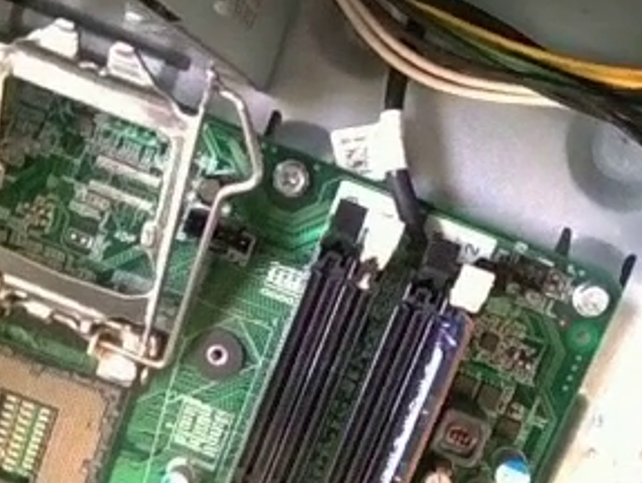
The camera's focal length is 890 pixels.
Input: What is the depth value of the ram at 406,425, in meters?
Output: approximately 0.187 m
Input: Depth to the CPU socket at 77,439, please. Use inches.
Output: approximately 8.0 in
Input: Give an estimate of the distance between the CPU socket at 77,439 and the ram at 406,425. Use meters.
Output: approximately 0.077 m
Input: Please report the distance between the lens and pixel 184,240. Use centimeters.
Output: approximately 19.9 cm
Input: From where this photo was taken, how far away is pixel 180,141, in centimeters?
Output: approximately 17.7 cm
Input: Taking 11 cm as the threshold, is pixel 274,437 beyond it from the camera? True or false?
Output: true
